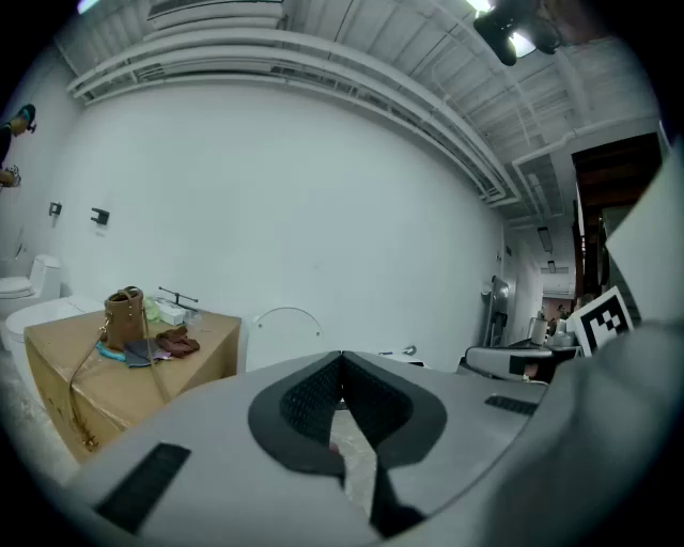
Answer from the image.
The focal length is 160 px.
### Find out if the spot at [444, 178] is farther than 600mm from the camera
Yep

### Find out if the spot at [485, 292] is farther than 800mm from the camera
Yep

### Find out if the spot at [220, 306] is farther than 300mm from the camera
Yep

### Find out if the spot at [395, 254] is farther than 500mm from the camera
Yep

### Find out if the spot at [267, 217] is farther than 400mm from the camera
Yep

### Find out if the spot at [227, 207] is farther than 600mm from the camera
Yep

